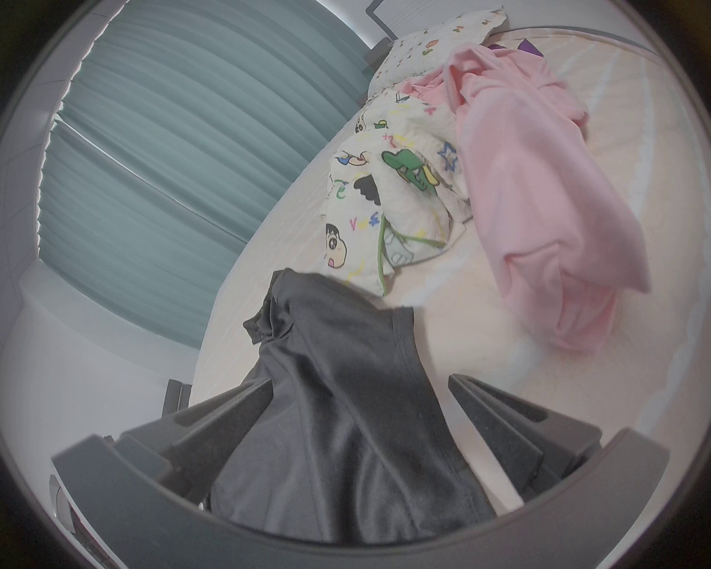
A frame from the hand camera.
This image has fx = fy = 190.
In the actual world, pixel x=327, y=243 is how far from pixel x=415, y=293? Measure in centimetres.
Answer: 9.4 cm
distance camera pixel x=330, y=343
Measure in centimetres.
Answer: 14.0 cm
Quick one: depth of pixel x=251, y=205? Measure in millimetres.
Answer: 1260 mm
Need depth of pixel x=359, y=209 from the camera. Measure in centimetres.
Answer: 15.6 cm
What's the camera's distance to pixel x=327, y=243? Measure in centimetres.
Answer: 18.0 cm
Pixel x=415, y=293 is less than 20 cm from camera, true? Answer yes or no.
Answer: yes
